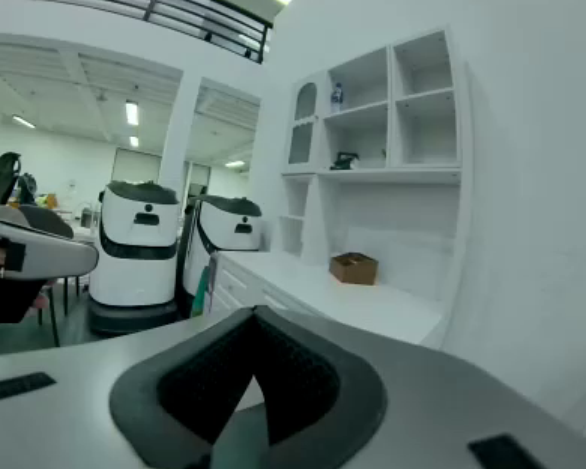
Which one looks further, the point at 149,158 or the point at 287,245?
the point at 149,158

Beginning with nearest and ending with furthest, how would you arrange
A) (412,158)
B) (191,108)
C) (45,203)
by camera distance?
1. (412,158)
2. (191,108)
3. (45,203)

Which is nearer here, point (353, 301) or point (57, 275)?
point (57, 275)

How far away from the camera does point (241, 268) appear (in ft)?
3.37

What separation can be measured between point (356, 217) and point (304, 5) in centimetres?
236.9

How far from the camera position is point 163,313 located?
1.40 m

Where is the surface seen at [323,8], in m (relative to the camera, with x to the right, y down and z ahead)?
(0.380, -2.051, 1.512)

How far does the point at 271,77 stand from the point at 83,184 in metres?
5.20

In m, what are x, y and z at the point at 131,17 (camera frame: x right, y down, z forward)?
(-1.685, -2.325, 1.386)

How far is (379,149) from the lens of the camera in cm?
117.4

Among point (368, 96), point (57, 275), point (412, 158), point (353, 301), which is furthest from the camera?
point (368, 96)

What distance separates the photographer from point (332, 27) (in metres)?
1.44

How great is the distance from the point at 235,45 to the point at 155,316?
10.423ft

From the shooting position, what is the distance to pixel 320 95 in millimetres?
1162

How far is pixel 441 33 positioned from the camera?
2.236 ft

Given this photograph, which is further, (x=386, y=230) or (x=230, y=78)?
(x=230, y=78)

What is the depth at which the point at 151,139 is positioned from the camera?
431.7 cm

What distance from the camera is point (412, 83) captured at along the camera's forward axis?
98.3 cm

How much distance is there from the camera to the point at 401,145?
944mm

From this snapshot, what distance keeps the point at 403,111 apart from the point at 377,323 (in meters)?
0.89

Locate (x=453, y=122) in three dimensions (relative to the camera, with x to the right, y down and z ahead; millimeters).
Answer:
(761, -480, 890)

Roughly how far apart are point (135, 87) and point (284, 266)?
346.5cm

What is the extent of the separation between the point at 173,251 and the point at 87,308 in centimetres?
70.6
